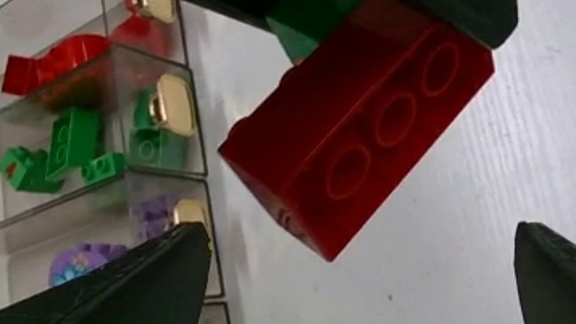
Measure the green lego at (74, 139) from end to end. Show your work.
Physical size ~ 4.5 cm
Edges: (70, 170), (80, 108)
Size in pixels = sqrt((80 - 70)**2 + (170 - 108)**2) = 63 px
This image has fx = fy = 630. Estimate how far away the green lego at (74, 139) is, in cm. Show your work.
Depth = focal length * physical size / size in pixels = 630 * 4.5 / 63 = 45.0 cm
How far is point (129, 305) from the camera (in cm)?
10.7
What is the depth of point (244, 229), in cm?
40.0
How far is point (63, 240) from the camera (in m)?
0.480
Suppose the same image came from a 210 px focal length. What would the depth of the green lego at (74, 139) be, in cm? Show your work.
Depth = focal length * physical size / size in pixels = 210 * 4.5 / 63 = 15.0 cm
